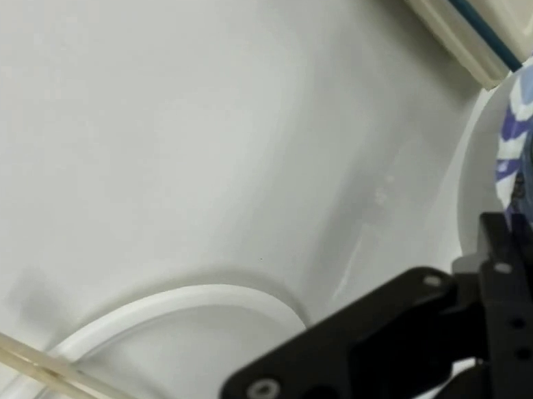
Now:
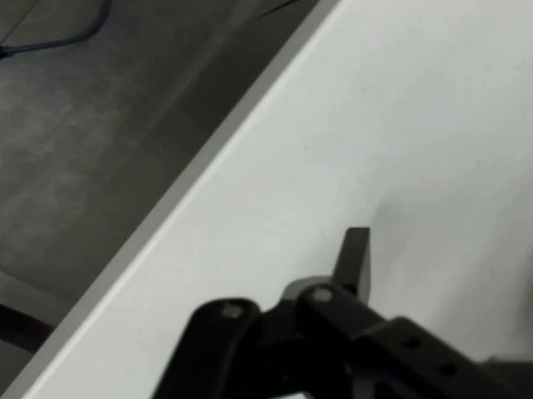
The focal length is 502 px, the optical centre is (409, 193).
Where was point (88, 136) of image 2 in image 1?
out of view
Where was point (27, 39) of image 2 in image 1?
out of view
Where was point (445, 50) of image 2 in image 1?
[10, 34]
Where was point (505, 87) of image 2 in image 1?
[89, 58]
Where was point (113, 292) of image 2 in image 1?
out of view
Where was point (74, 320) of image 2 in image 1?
out of view
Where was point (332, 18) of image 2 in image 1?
out of view
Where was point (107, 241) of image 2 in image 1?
out of view
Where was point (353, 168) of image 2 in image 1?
out of view
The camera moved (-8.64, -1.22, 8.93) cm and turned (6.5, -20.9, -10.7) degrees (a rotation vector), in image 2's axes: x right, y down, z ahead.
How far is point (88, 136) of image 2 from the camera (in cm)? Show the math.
In image 1: out of view, so can't triangulate
Depth by eye: about 85.1 cm
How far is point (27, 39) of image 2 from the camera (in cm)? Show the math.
In image 1: out of view, so can't triangulate
Depth by eye: about 79.1 cm
